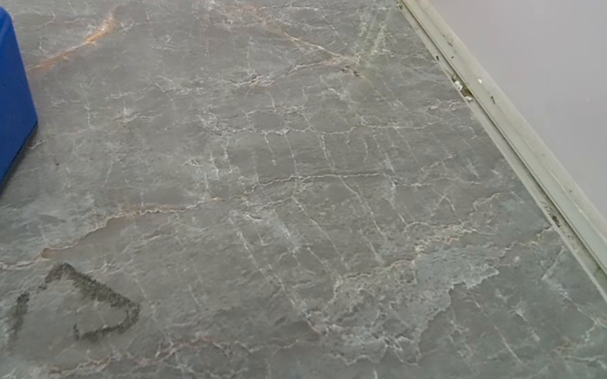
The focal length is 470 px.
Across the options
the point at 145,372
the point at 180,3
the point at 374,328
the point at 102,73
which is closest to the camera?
the point at 145,372

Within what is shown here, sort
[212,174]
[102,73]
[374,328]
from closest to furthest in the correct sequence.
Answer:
[374,328], [212,174], [102,73]

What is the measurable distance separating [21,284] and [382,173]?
0.182 m

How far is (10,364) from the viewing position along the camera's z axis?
0.508 ft

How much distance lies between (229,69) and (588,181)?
0.692 feet

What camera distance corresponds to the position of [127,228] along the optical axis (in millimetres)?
200

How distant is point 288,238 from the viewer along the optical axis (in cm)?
22.1

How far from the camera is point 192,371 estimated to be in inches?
6.86

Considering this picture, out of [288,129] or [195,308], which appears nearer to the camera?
[195,308]

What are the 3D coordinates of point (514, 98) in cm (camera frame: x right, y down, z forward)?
(13.5, -5.8, 34.3)

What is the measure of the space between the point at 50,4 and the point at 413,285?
27.2 cm

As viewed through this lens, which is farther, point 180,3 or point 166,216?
point 180,3

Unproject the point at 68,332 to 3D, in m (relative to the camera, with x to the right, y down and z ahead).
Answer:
(-0.090, 0.051, 0.167)

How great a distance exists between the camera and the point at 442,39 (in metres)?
0.361

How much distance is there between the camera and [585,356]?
0.227 metres

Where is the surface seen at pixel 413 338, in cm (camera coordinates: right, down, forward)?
(4.2, 5.6, 20.9)

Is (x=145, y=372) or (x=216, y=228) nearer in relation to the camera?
(x=145, y=372)

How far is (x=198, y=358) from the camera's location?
0.177 metres

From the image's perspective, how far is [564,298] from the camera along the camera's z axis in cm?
24.2

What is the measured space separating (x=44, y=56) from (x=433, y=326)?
0.804 ft

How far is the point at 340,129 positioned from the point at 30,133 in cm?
16.8

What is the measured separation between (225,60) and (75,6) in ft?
0.364

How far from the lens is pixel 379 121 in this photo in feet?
0.943
